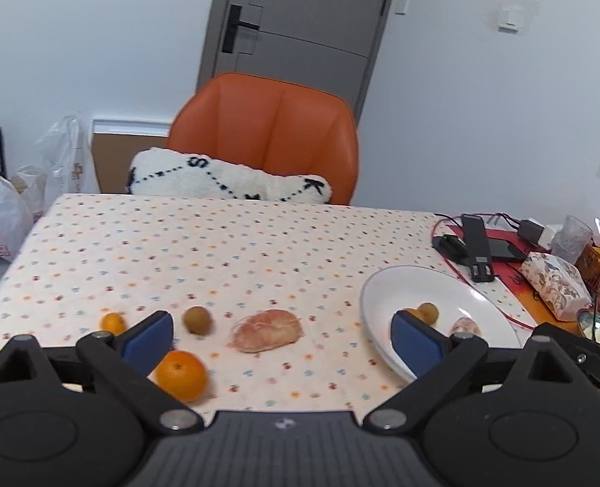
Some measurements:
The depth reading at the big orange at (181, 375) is 24 centimeters.
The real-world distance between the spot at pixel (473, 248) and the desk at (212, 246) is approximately 41 centimeters.
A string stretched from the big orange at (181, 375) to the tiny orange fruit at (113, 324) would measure 9 centimeters.
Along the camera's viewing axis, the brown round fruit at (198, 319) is 31 centimeters out.
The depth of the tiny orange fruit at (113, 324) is 27 centimeters.
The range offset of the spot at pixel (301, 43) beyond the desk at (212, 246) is 110 centimeters.
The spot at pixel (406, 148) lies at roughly 152 centimeters from the camera.
